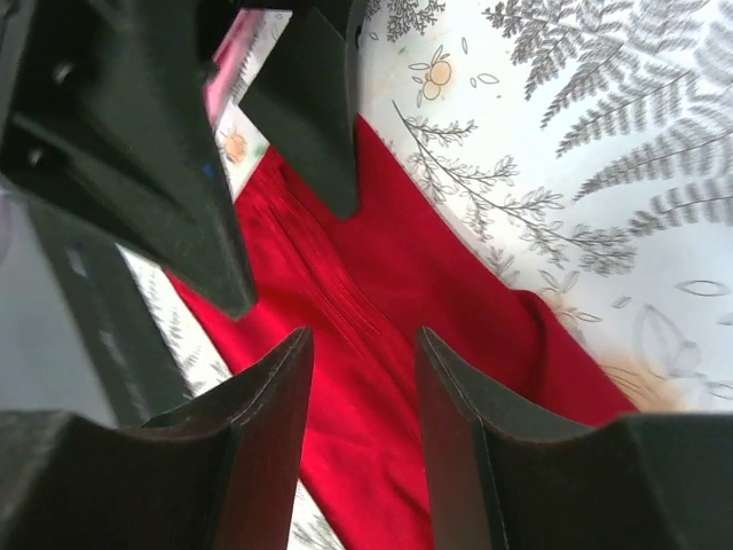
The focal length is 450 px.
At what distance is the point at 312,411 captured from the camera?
25.3cm

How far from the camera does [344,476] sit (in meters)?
0.249

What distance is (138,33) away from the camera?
95 millimetres

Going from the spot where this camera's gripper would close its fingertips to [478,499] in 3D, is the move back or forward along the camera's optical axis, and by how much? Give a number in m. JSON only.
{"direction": "back", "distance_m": 0.083}

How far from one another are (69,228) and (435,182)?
0.378 metres

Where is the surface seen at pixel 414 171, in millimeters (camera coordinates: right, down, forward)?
(21, -49, 204)

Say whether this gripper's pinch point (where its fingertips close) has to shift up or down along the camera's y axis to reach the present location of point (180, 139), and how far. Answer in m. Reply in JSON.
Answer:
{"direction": "up", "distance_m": 0.054}

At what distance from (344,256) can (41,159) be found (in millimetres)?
133

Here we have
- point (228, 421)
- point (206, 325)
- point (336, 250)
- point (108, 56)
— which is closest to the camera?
point (228, 421)

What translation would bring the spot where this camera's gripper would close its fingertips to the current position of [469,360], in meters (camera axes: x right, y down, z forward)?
(0.046, 0.016, 0.048)

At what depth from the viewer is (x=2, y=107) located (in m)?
0.108

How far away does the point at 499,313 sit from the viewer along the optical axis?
185 mm

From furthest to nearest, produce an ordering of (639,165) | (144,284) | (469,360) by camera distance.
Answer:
(144,284), (469,360), (639,165)

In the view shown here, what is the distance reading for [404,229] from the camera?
207 millimetres

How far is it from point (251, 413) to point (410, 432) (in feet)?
0.510

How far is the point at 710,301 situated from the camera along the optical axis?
14.7cm

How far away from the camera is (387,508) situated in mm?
233

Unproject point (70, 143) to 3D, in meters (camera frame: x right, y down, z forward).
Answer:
(-0.077, -0.035, 0.116)

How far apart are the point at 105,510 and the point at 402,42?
0.680ft

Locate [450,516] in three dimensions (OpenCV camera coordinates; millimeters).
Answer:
(17, 47, 89)

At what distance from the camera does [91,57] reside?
0.112 metres

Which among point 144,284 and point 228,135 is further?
point 144,284

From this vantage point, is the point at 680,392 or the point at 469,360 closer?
the point at 680,392

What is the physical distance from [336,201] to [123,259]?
0.235m

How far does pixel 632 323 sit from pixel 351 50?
0.156 metres

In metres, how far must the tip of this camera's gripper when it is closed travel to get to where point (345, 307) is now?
0.084

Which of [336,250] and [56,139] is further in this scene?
[336,250]
